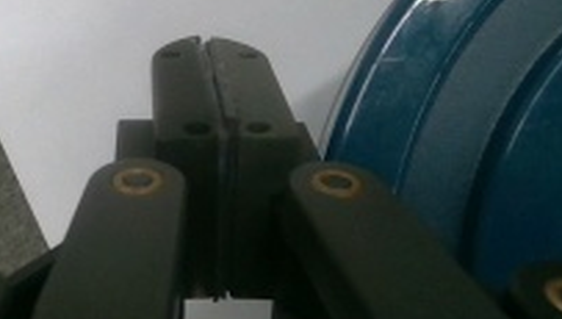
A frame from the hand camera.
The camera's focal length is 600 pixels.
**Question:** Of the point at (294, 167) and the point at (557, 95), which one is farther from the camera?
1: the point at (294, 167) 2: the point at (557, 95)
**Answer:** 2

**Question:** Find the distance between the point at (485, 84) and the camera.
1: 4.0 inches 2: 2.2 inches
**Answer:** 1

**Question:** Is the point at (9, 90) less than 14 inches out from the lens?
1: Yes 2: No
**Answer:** 1

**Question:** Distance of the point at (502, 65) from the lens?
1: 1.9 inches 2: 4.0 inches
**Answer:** 2

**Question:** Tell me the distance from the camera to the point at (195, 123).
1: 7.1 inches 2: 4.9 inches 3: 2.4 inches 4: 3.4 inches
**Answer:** 4

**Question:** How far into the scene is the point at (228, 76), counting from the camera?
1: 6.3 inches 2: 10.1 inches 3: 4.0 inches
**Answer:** 3

